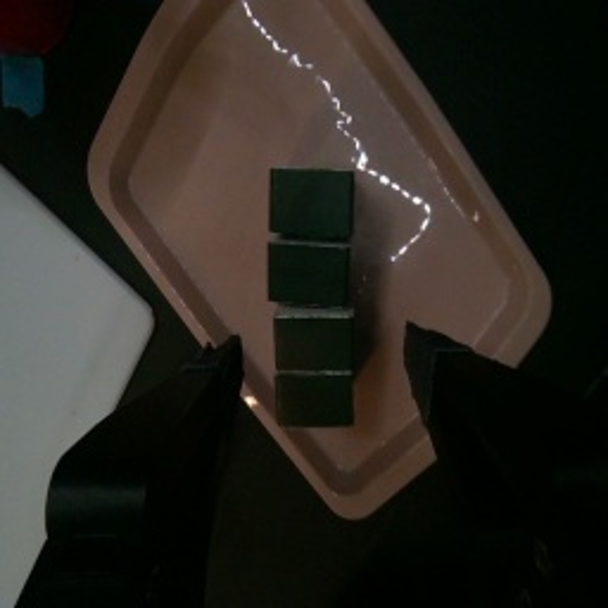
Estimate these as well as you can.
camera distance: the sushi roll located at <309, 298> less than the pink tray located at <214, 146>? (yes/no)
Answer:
Yes
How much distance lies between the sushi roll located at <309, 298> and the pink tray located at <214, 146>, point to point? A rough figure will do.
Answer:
Roughly 8 centimeters.
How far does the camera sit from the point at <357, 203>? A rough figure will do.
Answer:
19 centimeters, roughly.
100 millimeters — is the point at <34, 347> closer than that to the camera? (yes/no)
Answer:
No
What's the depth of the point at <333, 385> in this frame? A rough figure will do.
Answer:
I'd estimate 16 centimeters.
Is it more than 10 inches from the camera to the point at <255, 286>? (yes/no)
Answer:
No
